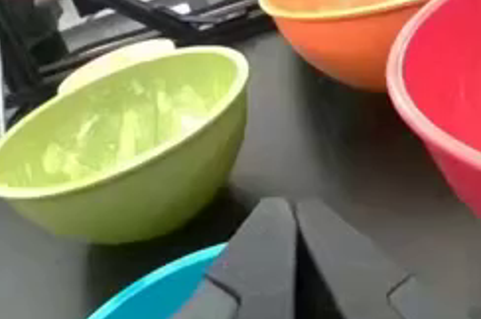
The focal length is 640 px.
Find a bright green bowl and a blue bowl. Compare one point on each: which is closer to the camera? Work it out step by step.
Bright green bowl: pixel (69, 156), depth ~ 48.2 cm
Blue bowl: pixel (166, 284), depth ~ 26.0 cm
Depths: 26.0 < 48.2
Answer: blue bowl
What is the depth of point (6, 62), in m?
0.83
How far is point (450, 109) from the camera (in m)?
0.28
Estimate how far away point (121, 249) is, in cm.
44.9
